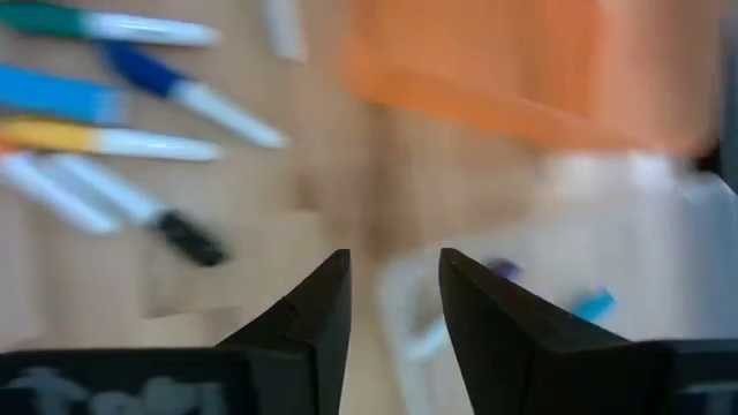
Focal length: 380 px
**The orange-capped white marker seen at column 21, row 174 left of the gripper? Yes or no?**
yes

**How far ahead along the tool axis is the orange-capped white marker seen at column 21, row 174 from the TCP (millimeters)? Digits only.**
59

